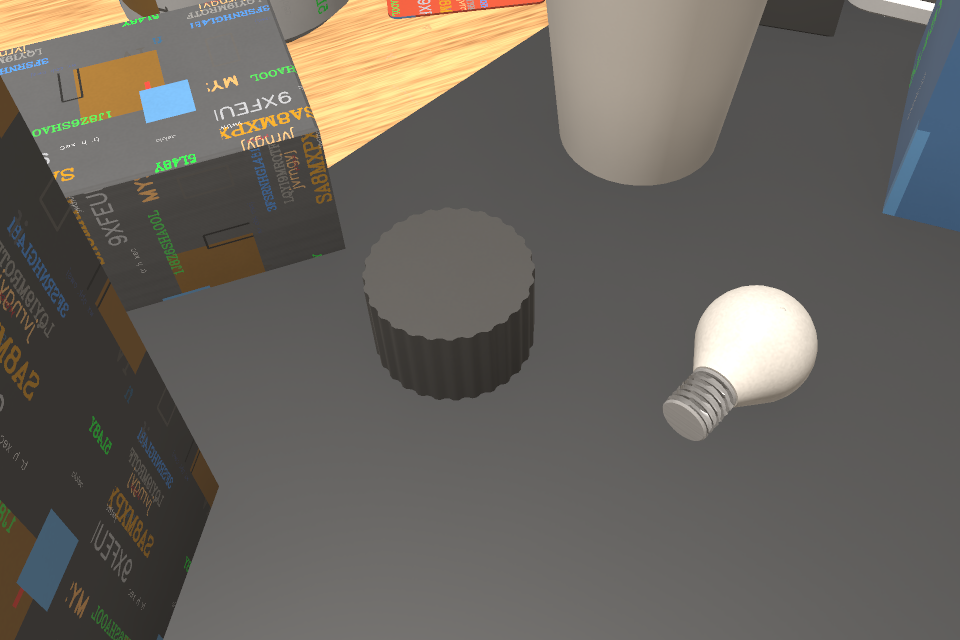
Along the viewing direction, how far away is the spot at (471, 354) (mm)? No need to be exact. 223 mm
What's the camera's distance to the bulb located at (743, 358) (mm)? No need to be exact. 215 mm
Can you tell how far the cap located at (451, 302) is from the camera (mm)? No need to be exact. 224 mm
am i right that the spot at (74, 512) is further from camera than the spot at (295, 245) No
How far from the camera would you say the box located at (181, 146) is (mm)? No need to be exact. 231 mm
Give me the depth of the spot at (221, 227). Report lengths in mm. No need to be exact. 246 mm
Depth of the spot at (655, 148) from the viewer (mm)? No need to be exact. 265 mm
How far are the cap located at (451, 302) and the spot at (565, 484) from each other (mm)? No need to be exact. 49 mm
